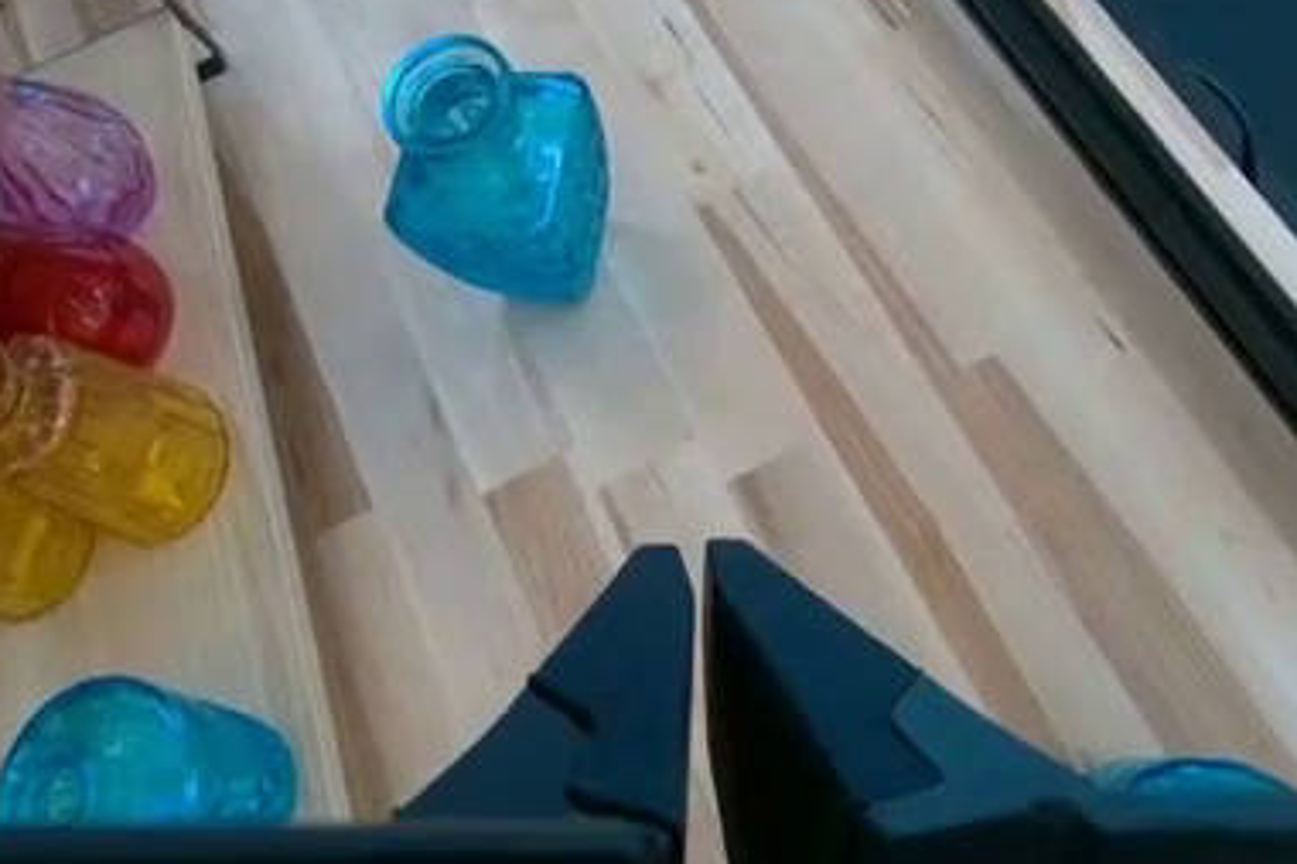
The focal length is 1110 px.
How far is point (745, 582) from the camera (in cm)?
9.4
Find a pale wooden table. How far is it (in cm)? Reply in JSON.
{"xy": [902, 401], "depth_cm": 42.9}
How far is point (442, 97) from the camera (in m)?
0.372
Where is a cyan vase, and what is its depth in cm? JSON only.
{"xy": [500, 172], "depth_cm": 38.3}
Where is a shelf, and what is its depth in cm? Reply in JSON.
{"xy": [274, 554], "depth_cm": 42.7}
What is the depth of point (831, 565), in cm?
41.7
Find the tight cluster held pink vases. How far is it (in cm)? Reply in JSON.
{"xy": [59, 155], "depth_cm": 43.9}
